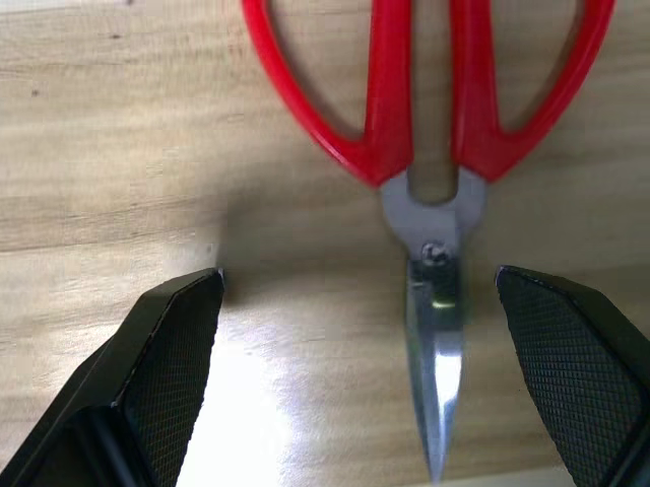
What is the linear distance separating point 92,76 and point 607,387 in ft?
0.42

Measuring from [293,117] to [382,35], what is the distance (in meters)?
0.03

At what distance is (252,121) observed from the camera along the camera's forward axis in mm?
102

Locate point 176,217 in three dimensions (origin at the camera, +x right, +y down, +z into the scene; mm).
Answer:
(-38, -7, 103)

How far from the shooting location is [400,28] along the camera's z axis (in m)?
0.10

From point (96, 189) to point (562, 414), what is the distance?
117 mm

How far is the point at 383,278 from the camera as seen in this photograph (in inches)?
4.13

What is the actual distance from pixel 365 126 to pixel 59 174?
0.08m

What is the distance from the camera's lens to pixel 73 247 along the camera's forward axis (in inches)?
4.08

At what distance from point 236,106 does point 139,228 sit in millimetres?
40

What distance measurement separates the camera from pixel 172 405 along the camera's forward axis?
7.1cm

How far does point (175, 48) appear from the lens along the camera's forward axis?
3.95 inches

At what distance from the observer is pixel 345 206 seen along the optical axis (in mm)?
103

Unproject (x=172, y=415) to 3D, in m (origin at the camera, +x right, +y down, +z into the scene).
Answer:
(-0.027, 0.030, 0.071)

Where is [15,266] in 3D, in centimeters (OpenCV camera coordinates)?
(-8.1, 0.5, 10.4)

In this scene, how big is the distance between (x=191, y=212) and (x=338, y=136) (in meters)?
0.04

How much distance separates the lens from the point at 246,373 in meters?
0.11

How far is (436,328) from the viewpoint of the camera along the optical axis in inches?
4.10
